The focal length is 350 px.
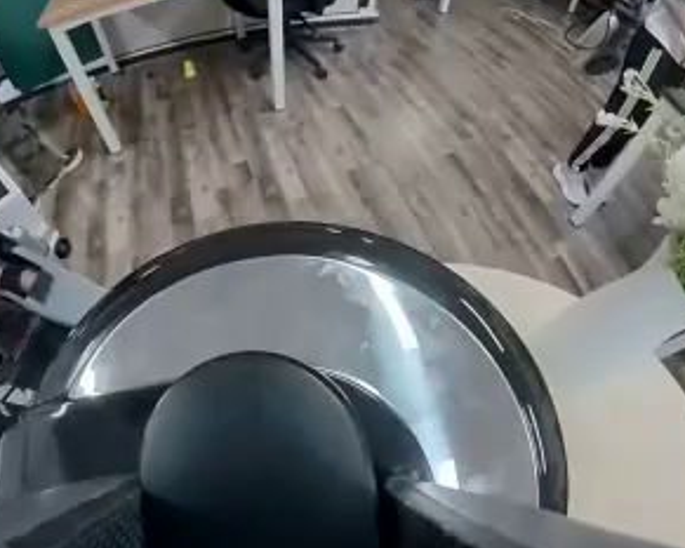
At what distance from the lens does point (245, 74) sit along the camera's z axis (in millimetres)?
2042

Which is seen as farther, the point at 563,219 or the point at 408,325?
the point at 563,219

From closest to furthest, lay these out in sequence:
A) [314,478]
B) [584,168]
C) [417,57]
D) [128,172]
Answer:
[314,478], [128,172], [584,168], [417,57]

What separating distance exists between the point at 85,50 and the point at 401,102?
2094 millimetres

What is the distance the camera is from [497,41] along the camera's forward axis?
275.3 centimetres

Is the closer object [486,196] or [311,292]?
[311,292]

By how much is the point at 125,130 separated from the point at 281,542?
217.5cm

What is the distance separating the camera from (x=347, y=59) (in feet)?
7.34

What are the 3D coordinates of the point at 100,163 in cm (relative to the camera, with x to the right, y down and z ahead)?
(-122.6, -60.9, 154.2)

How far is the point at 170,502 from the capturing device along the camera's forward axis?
0.264ft

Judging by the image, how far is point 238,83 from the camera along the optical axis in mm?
1982

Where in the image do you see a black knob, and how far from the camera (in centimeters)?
(267,535), 8.2 centimeters

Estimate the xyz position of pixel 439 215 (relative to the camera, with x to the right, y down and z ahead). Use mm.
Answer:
(430, -262, 1591)

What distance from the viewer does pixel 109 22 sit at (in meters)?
1.79

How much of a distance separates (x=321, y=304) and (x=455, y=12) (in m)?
3.91

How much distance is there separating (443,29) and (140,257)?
9.711ft

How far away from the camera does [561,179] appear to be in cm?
181.8

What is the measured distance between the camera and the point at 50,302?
7.00 inches
